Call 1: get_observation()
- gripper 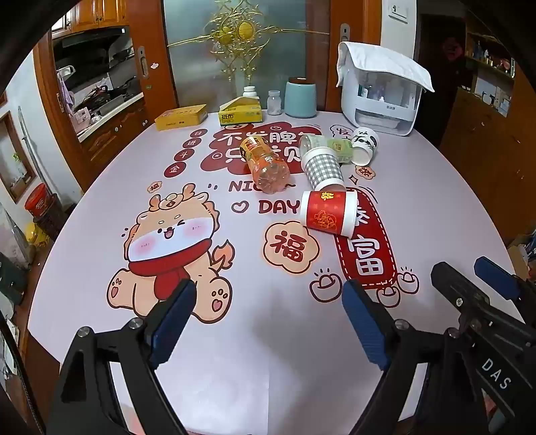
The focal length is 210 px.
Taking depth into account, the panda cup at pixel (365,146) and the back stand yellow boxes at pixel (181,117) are 588 mm apart.
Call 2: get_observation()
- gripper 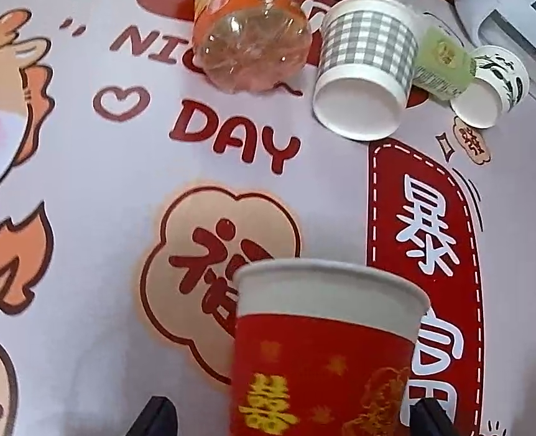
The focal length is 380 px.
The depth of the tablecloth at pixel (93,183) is 163 mm.
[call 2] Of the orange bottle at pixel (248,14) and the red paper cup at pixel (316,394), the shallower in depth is the red paper cup.
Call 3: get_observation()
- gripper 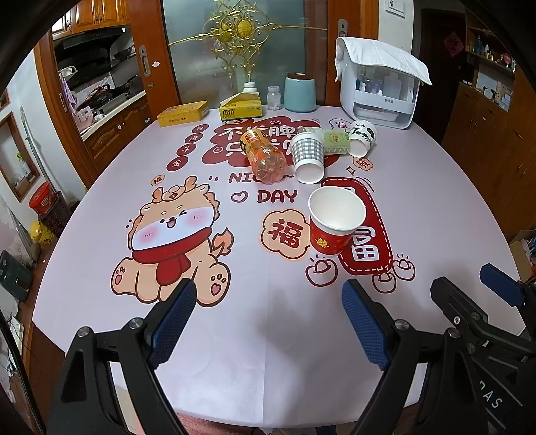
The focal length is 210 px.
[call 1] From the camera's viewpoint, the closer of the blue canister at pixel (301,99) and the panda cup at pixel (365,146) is the panda cup.
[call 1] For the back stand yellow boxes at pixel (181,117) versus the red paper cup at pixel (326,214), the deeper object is the back stand yellow boxes.
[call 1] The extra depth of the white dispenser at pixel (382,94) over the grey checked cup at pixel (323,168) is 162 mm.
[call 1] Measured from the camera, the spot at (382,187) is 380 mm away.
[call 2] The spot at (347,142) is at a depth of 237 mm.
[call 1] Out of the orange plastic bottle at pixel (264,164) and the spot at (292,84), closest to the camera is the orange plastic bottle at pixel (264,164).
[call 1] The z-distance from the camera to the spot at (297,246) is 295 mm.
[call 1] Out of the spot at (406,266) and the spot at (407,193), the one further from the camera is the spot at (407,193).
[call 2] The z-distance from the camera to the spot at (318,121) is 236 mm.
